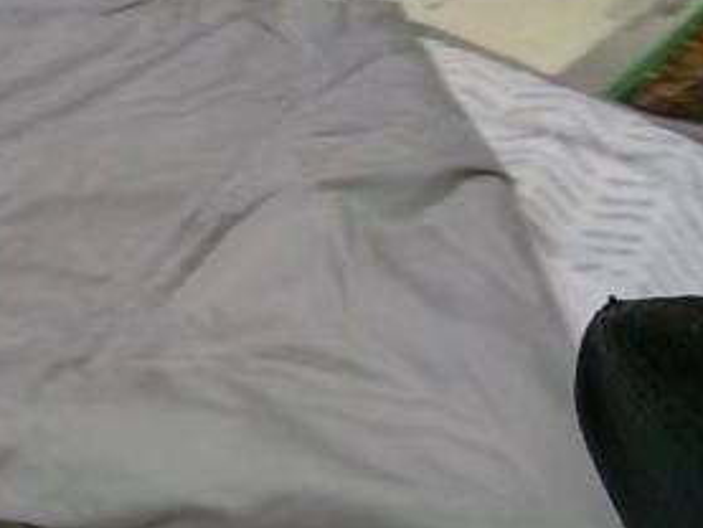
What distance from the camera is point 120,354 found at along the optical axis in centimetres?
43.6

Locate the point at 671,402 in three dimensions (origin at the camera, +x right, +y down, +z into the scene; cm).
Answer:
(2.6, 1.1, 9.0)

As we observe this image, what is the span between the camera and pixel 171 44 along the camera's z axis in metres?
0.706

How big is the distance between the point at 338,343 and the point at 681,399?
1.082ft

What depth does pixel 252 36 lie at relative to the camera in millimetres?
703

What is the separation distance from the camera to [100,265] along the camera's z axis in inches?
20.50

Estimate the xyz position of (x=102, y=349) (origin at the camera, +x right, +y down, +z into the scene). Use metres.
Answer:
(-0.113, 0.039, 0.454)

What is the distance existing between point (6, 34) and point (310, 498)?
50.9 cm

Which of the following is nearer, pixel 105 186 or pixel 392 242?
pixel 392 242

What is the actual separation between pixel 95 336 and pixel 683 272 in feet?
1.005

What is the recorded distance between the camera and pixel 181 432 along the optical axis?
1.216ft

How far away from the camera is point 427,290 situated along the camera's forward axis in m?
0.438

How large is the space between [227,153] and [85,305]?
0.474 feet

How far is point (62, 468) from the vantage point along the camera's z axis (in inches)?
14.12

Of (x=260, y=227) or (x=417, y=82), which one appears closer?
(x=260, y=227)

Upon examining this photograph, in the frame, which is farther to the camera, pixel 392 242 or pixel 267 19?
pixel 267 19

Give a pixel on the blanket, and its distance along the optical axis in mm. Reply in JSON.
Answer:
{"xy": [133, 217], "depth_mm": 554}

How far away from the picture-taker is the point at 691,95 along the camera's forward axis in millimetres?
666
